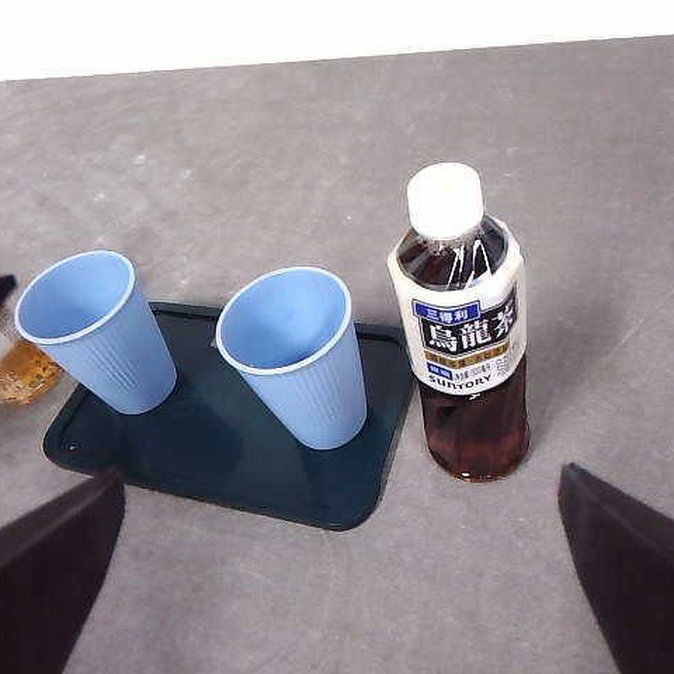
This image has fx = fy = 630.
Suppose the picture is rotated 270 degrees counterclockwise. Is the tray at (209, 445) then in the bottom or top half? Top.
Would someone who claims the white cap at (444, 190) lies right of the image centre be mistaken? No.
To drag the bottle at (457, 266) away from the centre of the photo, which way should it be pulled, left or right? Right.
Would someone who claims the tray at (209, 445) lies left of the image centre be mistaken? No.
